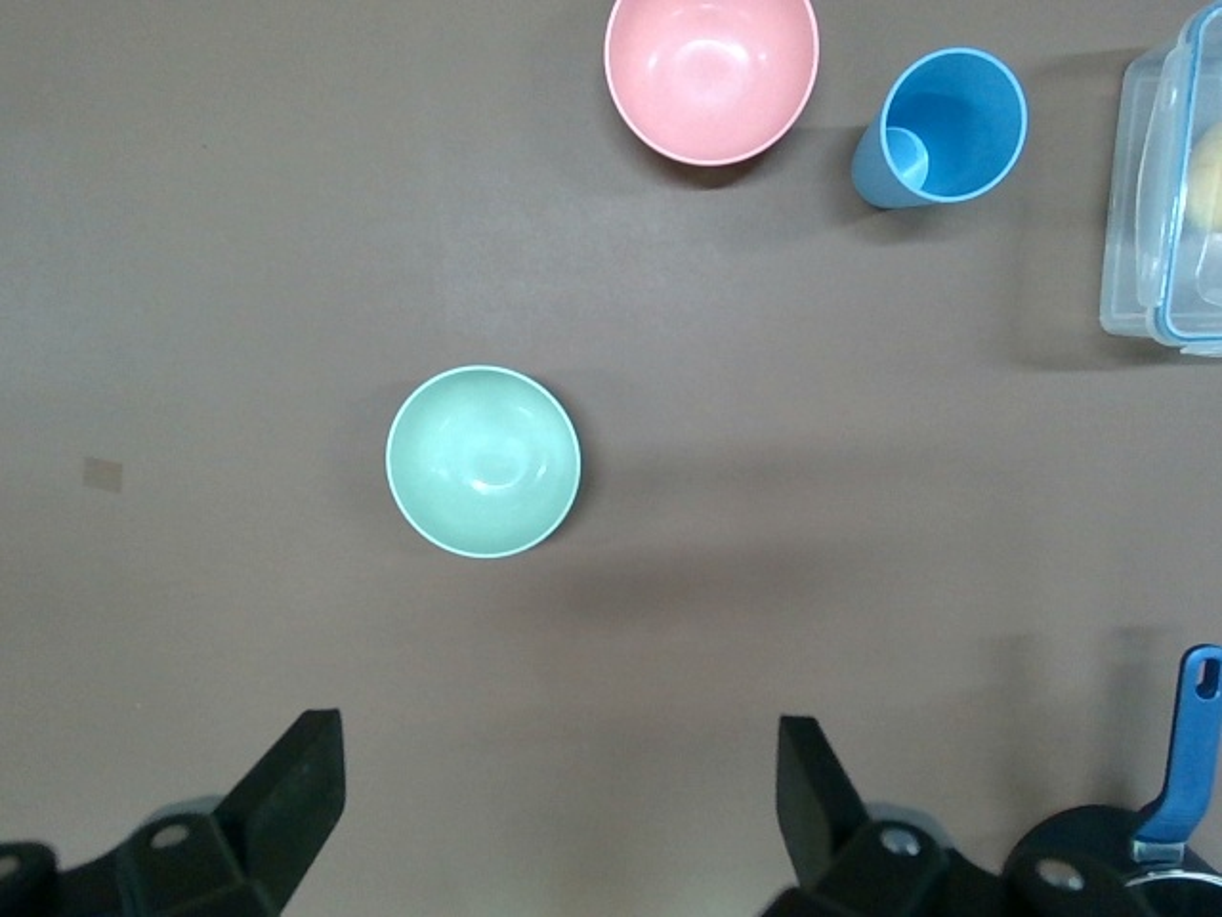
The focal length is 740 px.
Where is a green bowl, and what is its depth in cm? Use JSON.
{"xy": [482, 444], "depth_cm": 55.6}
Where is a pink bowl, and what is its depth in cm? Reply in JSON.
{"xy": [711, 77], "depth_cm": 50.3}
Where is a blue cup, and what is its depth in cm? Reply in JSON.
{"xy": [944, 138], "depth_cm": 48.9}
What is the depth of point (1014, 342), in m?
0.541
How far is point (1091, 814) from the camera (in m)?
0.595
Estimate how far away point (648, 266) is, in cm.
53.8
